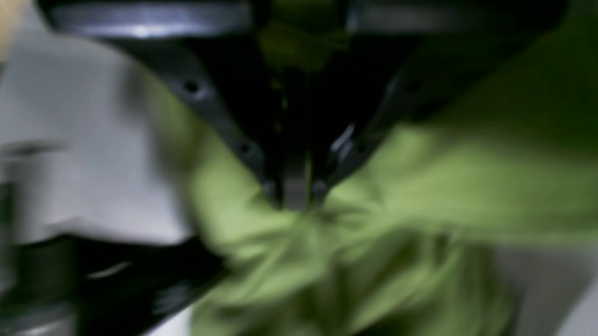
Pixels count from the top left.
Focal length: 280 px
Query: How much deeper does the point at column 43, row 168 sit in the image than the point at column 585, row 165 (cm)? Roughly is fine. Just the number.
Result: 8
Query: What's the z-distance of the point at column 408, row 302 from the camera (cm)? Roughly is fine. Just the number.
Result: 18
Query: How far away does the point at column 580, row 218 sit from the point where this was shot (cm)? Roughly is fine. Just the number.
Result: 15
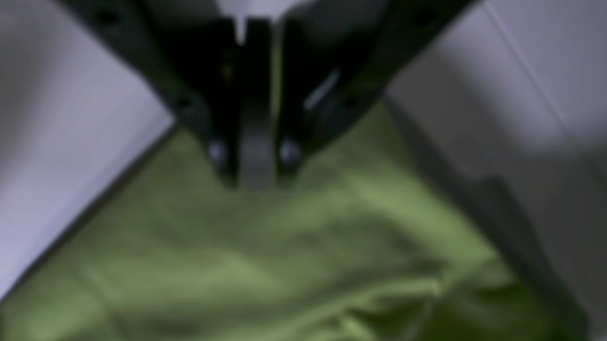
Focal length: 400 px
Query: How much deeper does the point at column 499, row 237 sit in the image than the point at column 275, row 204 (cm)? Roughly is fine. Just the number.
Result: 4
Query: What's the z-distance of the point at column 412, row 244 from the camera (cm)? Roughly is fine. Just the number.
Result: 18
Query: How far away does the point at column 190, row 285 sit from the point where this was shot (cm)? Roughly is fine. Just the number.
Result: 17
